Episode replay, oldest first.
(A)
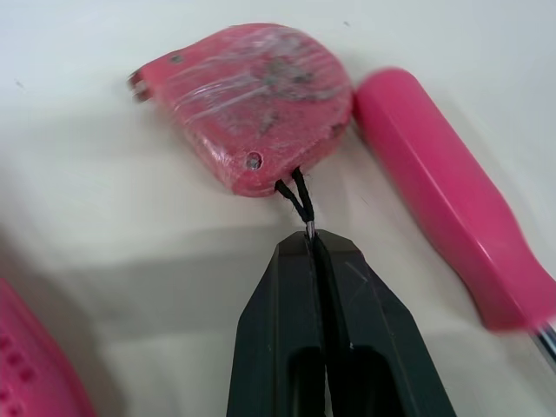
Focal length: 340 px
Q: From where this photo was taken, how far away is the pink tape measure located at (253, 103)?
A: 4 in
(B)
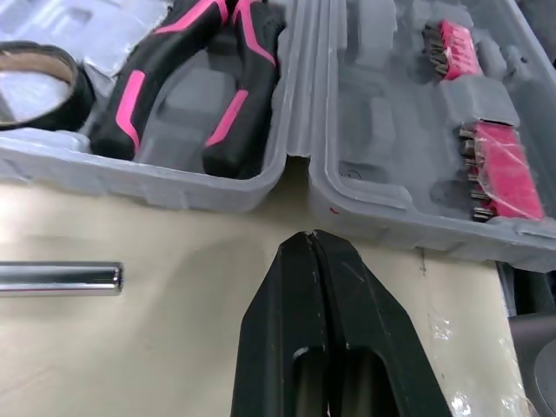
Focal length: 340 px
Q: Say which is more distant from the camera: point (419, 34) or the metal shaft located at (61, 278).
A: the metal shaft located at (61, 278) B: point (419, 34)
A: B
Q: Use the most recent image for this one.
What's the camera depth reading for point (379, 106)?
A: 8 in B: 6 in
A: B
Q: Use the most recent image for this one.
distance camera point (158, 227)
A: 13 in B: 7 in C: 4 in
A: C
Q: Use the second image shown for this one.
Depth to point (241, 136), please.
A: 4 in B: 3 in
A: A
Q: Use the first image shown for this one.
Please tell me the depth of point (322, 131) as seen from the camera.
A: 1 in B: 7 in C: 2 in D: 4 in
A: D
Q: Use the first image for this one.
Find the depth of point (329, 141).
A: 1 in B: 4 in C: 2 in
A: B
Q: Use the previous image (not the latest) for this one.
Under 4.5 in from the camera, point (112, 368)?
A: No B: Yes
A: B
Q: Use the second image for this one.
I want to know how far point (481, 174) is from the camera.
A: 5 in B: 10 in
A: A
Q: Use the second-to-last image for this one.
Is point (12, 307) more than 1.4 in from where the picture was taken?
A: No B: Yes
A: B
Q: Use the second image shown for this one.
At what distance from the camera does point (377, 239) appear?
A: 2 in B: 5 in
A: B
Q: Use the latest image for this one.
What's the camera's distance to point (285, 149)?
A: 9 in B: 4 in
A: B
